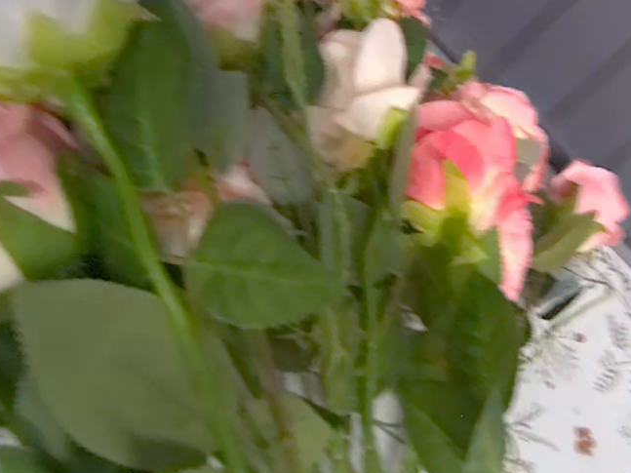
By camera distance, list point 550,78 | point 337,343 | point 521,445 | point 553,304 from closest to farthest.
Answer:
1. point 337,343
2. point 521,445
3. point 553,304
4. point 550,78

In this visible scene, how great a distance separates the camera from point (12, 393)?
0.247 meters

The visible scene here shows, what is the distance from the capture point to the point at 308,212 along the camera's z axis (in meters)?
0.280

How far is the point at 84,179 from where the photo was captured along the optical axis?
0.236 meters

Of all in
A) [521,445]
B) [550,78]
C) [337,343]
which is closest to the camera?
[337,343]

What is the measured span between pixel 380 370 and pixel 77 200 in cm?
12.7

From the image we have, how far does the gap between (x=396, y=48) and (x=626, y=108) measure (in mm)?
227

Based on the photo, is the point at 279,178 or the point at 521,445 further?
the point at 521,445

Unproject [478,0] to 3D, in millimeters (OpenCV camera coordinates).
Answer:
(117, -160, 455)

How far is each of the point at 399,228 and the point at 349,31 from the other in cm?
8.6

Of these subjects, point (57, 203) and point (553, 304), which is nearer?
point (57, 203)

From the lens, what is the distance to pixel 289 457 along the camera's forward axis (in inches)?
9.19

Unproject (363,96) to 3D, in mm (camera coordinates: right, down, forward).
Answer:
(23, -59, 296)

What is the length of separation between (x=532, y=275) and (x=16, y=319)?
25.9cm

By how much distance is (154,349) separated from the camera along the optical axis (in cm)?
22.9

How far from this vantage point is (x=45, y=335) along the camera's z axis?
223 mm

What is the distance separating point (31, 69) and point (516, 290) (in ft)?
0.788

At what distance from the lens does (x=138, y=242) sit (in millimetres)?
229

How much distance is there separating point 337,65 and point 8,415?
165 millimetres

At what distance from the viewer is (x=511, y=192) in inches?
12.94

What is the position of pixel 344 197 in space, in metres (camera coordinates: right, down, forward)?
(0.015, -0.016, 0.293)

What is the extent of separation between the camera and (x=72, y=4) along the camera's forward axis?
209 mm
